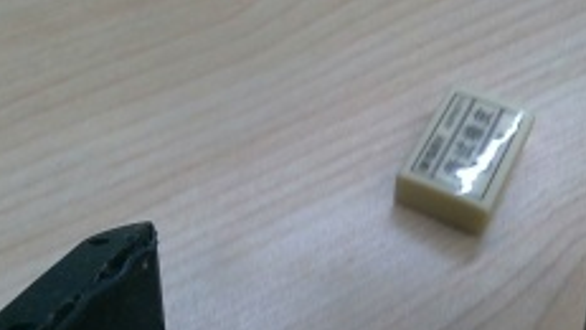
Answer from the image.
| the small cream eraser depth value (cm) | 12.8 |
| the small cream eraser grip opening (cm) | 2.2 |
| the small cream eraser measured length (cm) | 3.2 |
